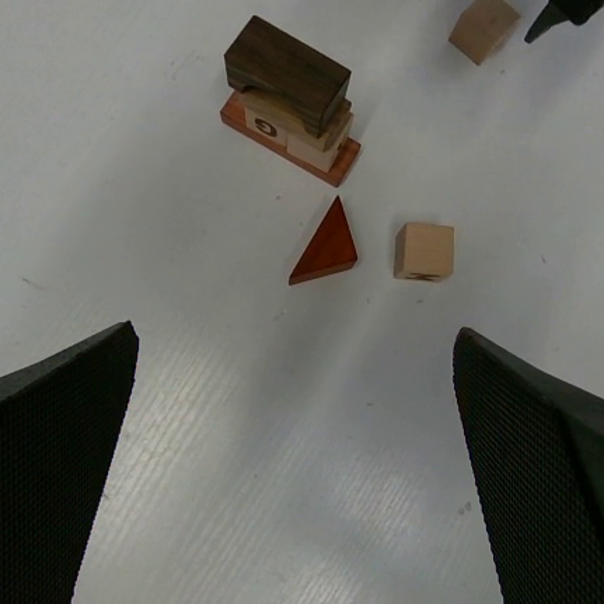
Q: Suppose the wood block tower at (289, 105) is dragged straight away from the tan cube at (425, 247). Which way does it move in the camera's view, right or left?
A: left
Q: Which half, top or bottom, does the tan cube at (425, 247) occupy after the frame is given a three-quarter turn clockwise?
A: top
